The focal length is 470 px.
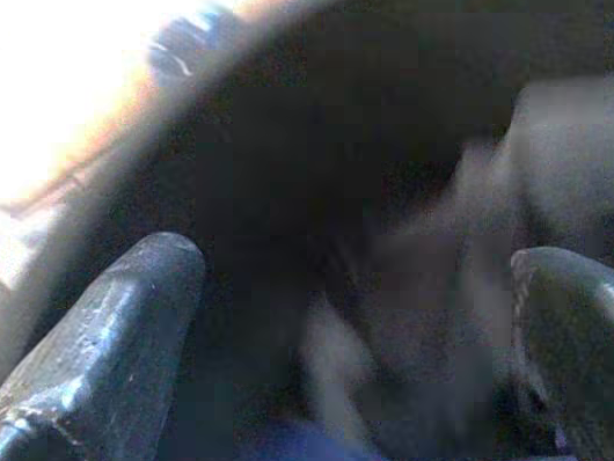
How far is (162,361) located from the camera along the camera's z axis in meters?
0.08

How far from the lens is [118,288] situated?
0.07 meters

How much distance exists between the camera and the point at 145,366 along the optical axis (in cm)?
7.0

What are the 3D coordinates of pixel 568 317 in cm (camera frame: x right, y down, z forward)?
(4.4, 1.5, 8.0)

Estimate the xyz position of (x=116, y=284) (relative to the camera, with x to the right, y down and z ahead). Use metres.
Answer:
(-0.030, 0.008, 0.074)

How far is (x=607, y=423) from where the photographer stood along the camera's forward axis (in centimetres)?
7.1

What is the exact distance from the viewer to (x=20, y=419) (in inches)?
2.13

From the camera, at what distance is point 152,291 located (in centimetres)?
7.4

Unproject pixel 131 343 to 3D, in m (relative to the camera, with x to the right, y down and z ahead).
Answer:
(-0.024, 0.016, 0.066)

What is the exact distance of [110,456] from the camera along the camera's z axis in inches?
2.51

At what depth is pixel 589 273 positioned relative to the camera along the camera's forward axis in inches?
3.04

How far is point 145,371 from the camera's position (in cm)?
7.0
